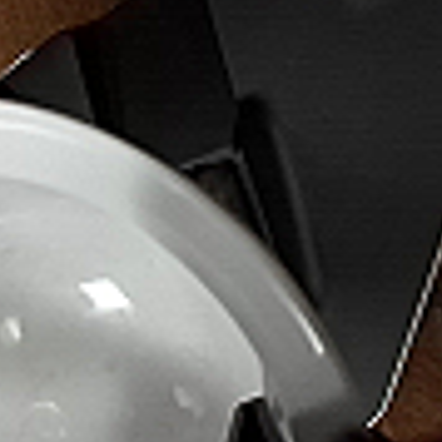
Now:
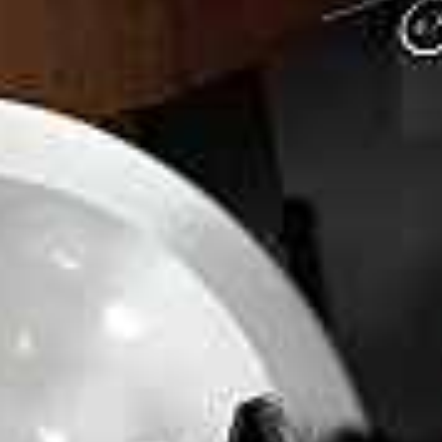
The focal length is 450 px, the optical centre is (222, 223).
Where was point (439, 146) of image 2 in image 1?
[387, 17]
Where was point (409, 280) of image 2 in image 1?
[369, 164]
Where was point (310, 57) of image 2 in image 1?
out of view
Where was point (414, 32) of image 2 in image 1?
out of view
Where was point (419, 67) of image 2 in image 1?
out of view
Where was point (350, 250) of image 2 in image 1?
[307, 143]
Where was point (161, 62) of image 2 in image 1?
out of view
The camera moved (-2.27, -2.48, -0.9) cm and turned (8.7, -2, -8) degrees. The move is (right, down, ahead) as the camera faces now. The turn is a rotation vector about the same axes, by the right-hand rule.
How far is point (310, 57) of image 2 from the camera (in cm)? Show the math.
Match in image 1: out of view, so can't triangulate
Estimated depth ≈ 46.4 cm
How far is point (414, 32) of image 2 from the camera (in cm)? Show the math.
Match in image 1: out of view, so can't triangulate
Estimated depth ≈ 40.9 cm
